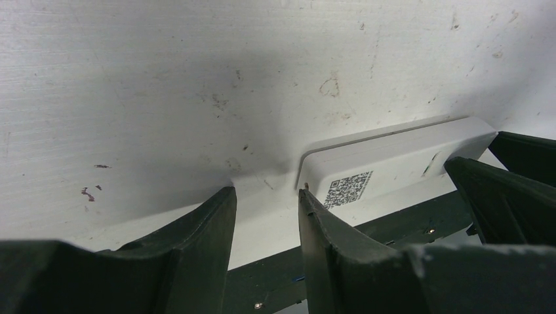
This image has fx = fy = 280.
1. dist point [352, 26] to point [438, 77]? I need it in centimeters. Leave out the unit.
7.8
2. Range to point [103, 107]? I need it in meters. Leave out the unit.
0.096
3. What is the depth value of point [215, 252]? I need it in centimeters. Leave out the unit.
10.2
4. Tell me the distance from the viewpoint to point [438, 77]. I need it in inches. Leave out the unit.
6.4
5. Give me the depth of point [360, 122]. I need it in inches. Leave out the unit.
6.3
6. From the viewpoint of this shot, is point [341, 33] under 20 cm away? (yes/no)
yes
